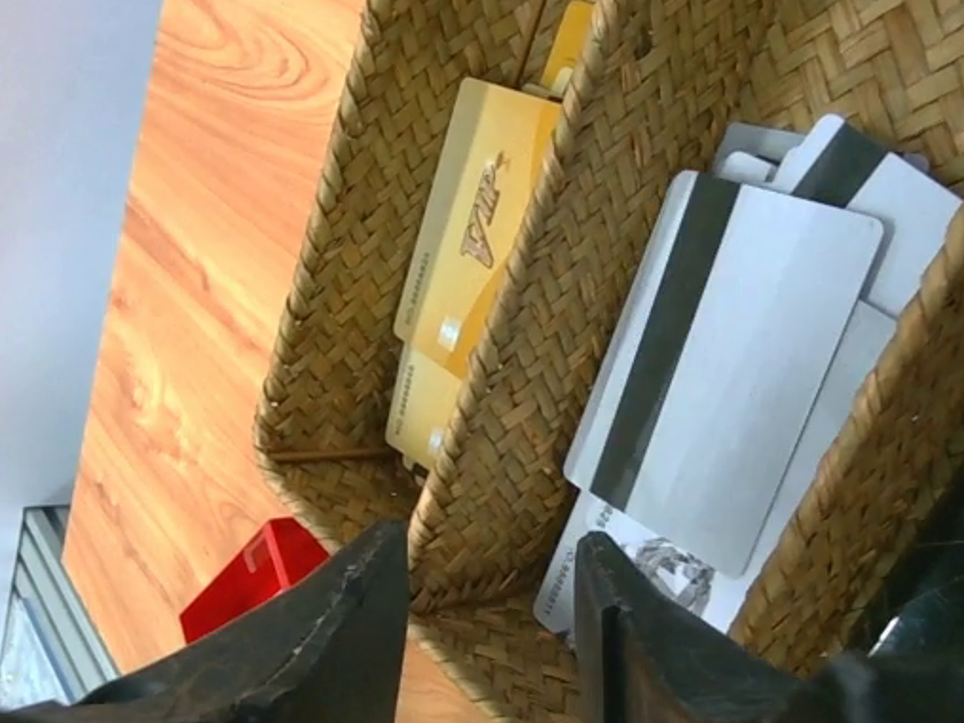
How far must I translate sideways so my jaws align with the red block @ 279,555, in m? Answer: left by 0.085 m
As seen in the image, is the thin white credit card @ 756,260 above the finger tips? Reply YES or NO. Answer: YES
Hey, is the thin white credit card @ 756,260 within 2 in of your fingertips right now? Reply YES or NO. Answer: NO
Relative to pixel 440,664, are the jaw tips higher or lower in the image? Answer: higher
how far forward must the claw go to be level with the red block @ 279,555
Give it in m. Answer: around 0.080 m
